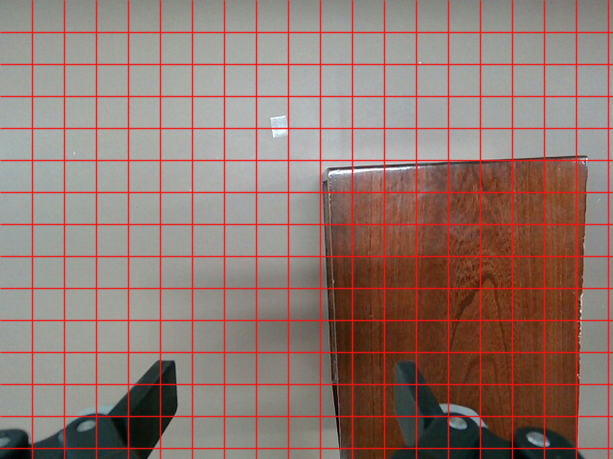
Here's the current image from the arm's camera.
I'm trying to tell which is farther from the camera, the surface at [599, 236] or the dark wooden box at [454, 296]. It would be the surface at [599, 236].
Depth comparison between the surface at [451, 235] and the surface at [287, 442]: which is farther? It would be the surface at [287, 442].
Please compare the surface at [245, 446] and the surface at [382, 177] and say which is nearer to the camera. Closer: the surface at [382, 177]
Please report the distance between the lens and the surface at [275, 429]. Depth: 62.0 centimeters.
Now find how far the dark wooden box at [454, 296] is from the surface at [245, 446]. I'd say 46.2 centimeters.
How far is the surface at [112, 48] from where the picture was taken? About 54.3 centimeters.
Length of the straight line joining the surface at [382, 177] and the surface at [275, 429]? My estimate is 48.1 centimeters.
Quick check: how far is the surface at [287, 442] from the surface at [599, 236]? Estimated: 60.7 centimeters.
